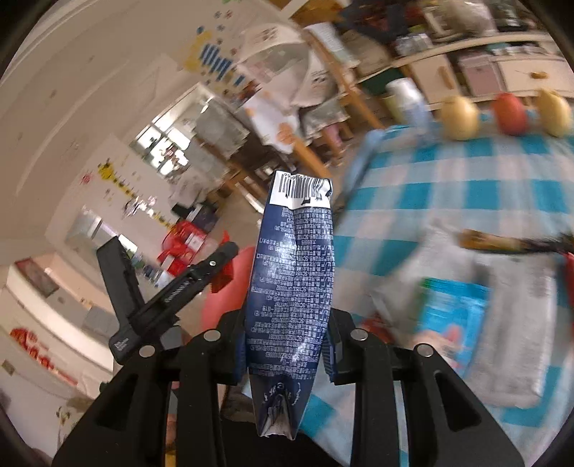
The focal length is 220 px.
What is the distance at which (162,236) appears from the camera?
9.713 ft

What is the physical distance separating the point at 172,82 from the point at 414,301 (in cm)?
454.3

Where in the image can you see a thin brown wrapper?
(502, 241)

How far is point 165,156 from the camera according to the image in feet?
11.76

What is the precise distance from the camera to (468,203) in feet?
0.72

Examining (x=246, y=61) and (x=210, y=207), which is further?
(x=210, y=207)

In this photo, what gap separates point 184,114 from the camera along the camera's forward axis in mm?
3915

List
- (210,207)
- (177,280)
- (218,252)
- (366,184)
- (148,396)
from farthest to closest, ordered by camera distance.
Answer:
1. (210,207)
2. (366,184)
3. (218,252)
4. (177,280)
5. (148,396)

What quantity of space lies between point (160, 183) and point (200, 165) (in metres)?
1.74

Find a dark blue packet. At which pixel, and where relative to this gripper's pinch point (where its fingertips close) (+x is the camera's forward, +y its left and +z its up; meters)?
(292,287), offset (-0.040, -0.001, 0.016)

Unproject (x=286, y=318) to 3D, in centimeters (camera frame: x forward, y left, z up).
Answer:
(8.3, 0.1, -3.2)

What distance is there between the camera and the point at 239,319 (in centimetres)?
8.7

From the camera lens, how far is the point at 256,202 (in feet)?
7.40

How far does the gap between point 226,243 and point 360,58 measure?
153.5cm

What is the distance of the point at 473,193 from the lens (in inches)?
8.57

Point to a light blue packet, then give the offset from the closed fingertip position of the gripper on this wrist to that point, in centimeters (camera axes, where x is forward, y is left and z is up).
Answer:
(456, 316), offset (1.4, -14.6, -3.2)

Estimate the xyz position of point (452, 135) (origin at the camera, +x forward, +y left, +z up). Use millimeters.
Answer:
(277, -287, 178)

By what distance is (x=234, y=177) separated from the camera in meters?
1.88

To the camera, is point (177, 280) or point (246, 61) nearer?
point (177, 280)

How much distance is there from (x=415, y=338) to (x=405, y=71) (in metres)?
1.41
